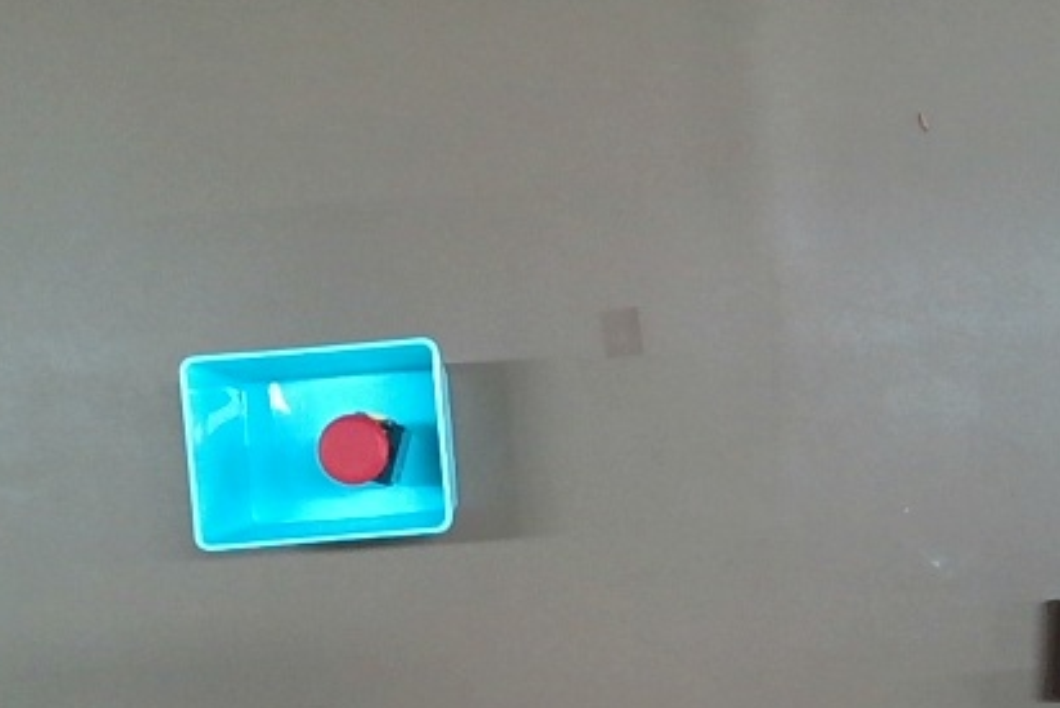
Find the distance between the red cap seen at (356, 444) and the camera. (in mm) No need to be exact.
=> 543
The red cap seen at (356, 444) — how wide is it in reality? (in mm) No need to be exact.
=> 39
